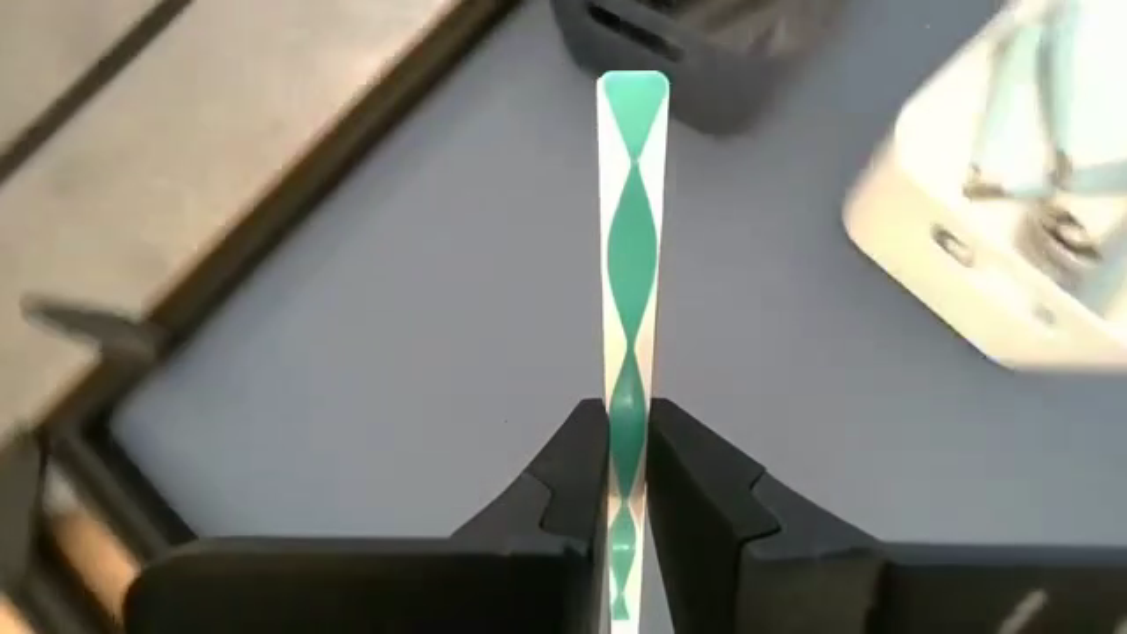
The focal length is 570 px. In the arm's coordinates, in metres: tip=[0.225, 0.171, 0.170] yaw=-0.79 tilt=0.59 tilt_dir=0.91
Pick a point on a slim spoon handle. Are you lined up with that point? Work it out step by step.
Slim spoon handle: pixel (633, 265)
Spot straight below the gripper: (621, 444)
Offset right in the picture ≈ 0.003 m
Offset up in the picture ≈ 0.020 m
Picture right, in the arm's axes = (cos(yaw), sin(yaw)) = (cos(-0.79), sin(-0.79)) = (0.704, -0.710)
Picture up, in the arm's axes = (-sin(yaw), cos(yaw)) = (0.710, 0.704)
Move = offset right × picture right + offset up × picture up = 0.003 × (0.704, -0.710) + 0.020 × (0.710, 0.704) = (0.016, 0.012) m
New position = tip + move = (0.225, 0.171) + (0.016, 0.012) = (0.241, 0.183) m
Distance to move = √(0.016² + 0.012²) = 0.02000 m
Lined up (within 0.02 m)? 0.02000 ≥ 0.02, so no
